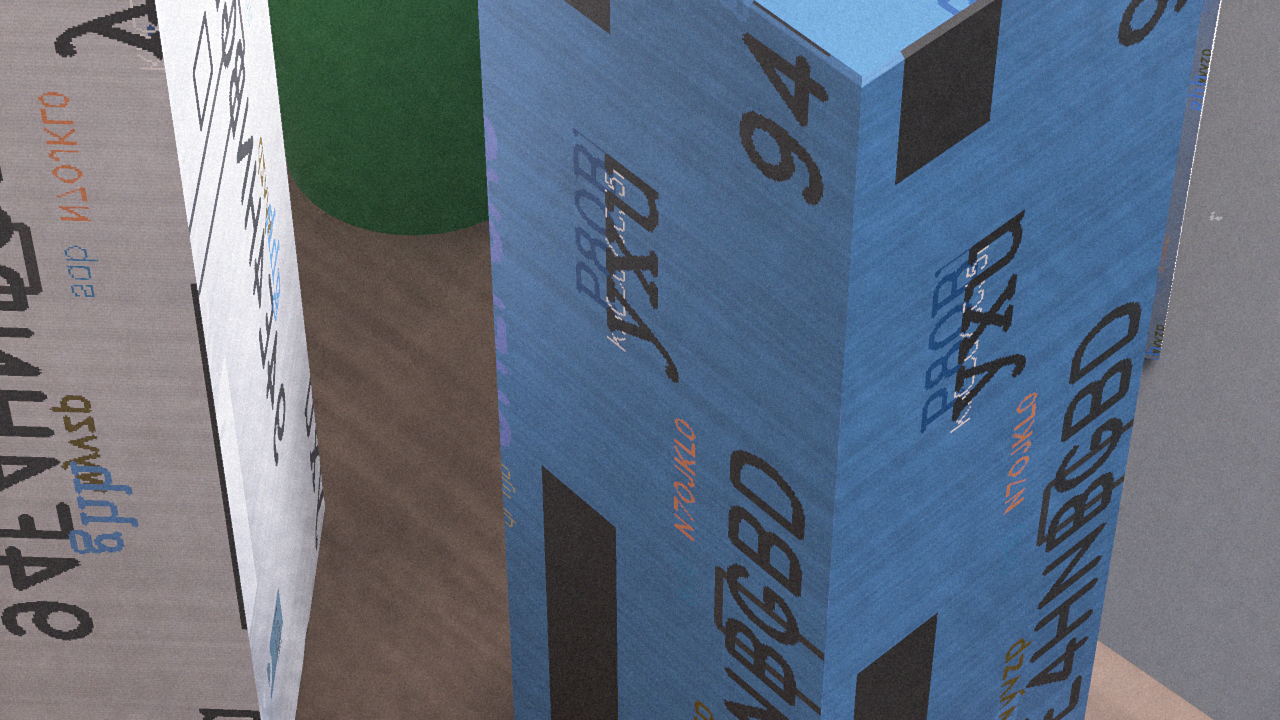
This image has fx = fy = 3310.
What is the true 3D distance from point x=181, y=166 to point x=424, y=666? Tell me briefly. The distance separating point x=181, y=166 and point x=424, y=666 is roughly 16.8cm.
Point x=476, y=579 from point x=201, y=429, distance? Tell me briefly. distance from point x=476, y=579 to point x=201, y=429 is roughly 12.7cm
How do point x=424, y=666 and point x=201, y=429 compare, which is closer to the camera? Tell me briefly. Checking point x=424, y=666 against point x=201, y=429, the one with less depth is point x=201, y=429.
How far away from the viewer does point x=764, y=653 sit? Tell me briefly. The camera sees point x=764, y=653 at a depth of 48.7cm.
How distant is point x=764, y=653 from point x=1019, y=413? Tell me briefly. The segment joining point x=1019, y=413 and point x=764, y=653 has a length of 5.2cm.
